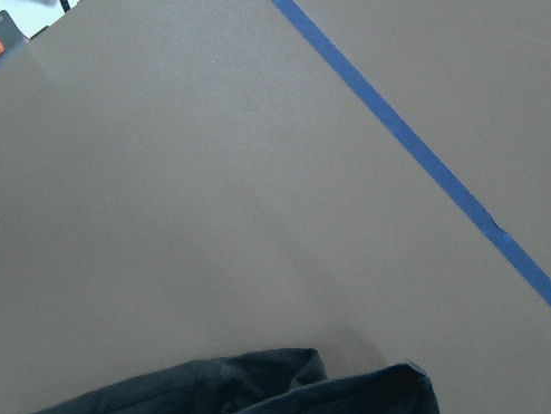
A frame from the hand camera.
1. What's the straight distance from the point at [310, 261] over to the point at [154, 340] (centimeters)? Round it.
10 centimetres
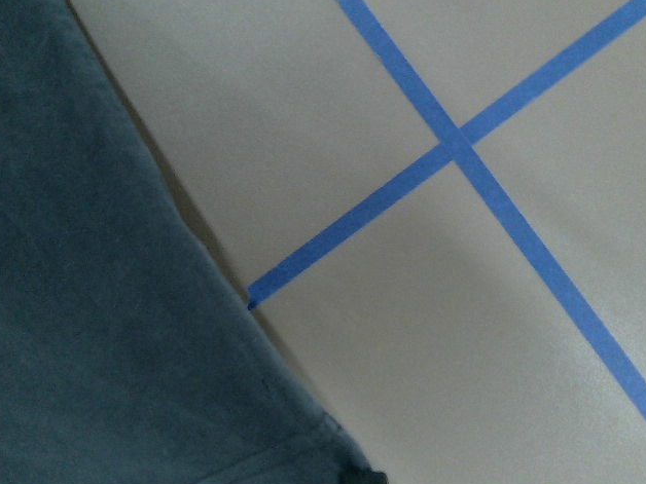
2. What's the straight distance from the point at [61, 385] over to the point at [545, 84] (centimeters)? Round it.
26 centimetres
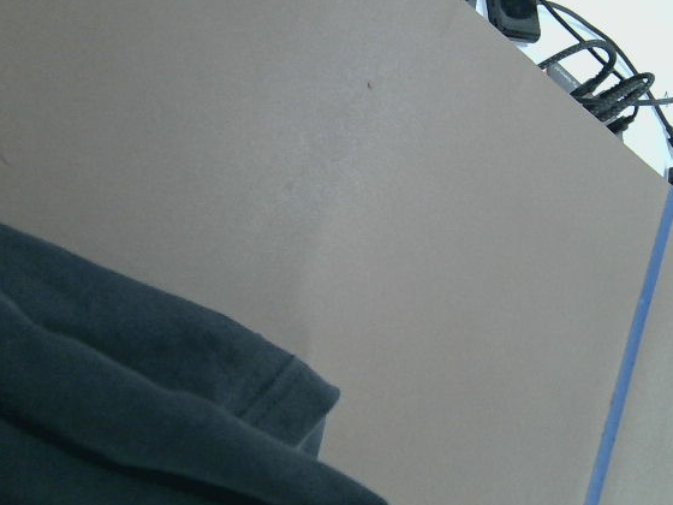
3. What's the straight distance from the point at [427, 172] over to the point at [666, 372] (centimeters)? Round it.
21 centimetres
